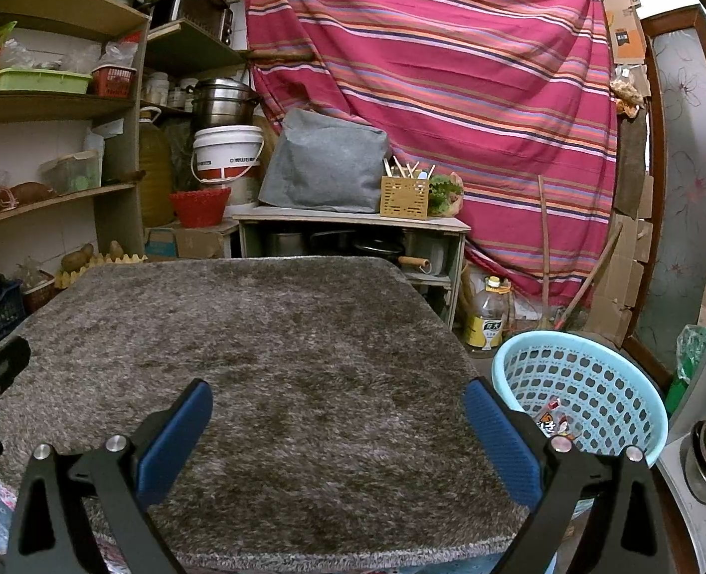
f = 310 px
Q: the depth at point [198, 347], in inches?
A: Estimated at 13.2 inches.
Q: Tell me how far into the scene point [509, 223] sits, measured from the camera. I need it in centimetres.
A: 131.4 centimetres.
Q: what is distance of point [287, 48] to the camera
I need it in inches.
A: Estimated at 43.0 inches.
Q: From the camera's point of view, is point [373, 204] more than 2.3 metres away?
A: no
